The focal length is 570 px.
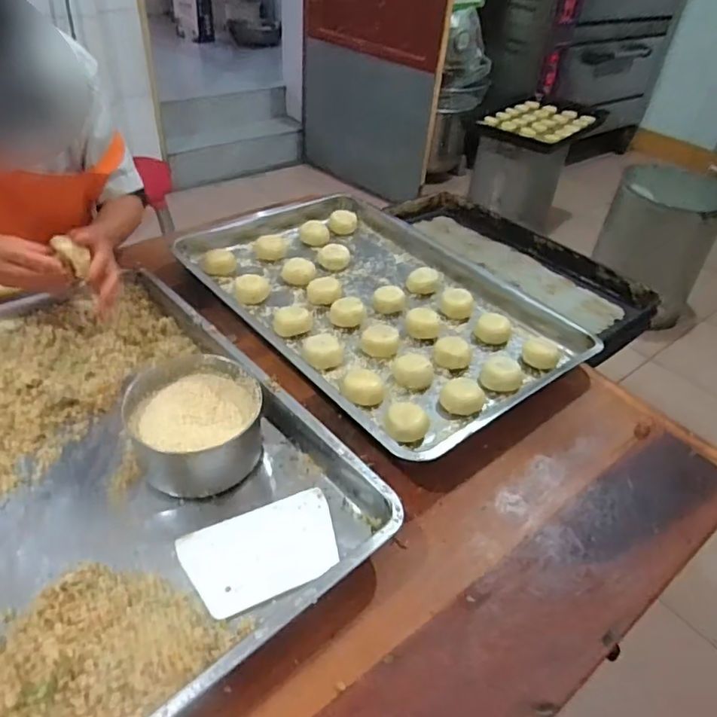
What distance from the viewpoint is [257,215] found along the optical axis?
1.027 meters

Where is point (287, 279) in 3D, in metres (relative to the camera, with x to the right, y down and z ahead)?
(-0.114, -0.127, 0.903)

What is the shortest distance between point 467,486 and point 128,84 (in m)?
2.315

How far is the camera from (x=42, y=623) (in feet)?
1.570

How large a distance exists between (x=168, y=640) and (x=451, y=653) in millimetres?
246

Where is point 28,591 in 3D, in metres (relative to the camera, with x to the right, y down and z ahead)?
(-0.298, 0.210, 0.511)

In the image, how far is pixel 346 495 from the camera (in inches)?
23.56

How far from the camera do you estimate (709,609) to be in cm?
115.7

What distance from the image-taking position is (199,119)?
8.393 ft

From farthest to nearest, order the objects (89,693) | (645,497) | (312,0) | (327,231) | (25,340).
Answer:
(312,0)
(327,231)
(25,340)
(645,497)
(89,693)

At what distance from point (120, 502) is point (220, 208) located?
2.219m

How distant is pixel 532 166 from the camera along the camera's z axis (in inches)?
77.92

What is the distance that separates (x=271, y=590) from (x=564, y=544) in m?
0.305

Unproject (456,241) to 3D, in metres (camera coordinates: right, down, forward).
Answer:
(0.231, -0.277, 1.340)

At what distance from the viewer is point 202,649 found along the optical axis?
458 millimetres

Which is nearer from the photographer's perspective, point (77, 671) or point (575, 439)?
point (77, 671)

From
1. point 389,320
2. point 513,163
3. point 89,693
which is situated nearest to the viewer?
point 89,693

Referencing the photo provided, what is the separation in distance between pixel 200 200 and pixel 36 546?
2.256 m

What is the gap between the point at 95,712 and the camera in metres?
0.424

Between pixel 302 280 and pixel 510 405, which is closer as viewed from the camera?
pixel 510 405

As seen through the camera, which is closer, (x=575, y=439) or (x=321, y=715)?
(x=321, y=715)

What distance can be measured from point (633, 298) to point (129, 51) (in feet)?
6.949

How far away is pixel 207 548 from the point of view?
548 mm
